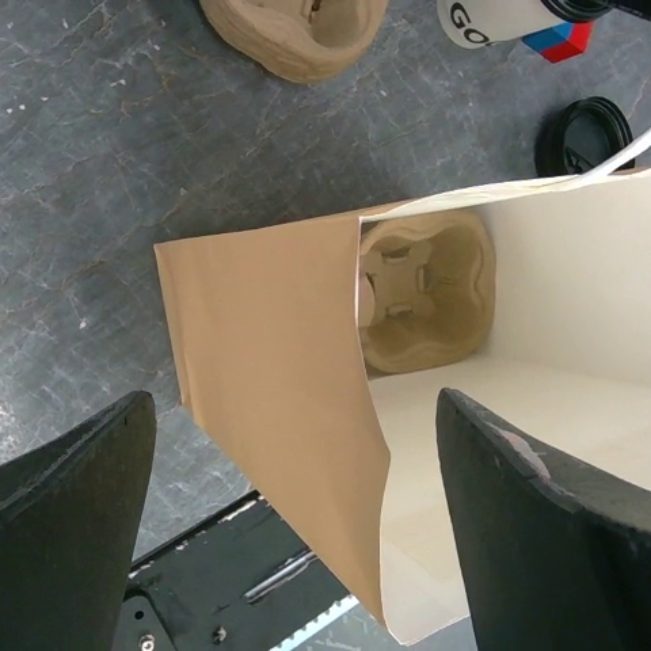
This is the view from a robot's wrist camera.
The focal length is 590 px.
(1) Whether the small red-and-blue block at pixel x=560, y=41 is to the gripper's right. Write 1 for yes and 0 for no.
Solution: 1
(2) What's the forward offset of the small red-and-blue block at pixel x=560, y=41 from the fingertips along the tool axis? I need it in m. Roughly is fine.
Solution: Estimated 0.38 m.
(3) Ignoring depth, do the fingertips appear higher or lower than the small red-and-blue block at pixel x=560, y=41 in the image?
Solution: The fingertips are lower in the image.
